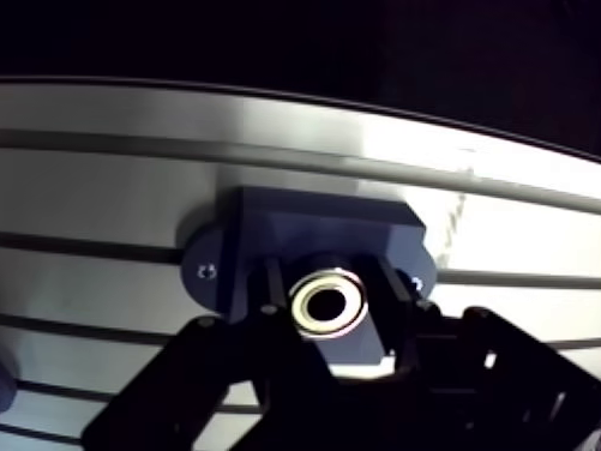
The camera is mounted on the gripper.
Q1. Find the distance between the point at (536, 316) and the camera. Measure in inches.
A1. roughly 10 in

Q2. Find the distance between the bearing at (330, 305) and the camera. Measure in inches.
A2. roughly 7 in

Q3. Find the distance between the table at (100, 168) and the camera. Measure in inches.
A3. roughly 7 in

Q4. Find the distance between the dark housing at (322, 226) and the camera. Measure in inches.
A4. roughly 7 in

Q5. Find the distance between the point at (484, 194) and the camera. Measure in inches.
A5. roughly 8 in

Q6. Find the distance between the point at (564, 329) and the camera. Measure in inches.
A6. roughly 10 in

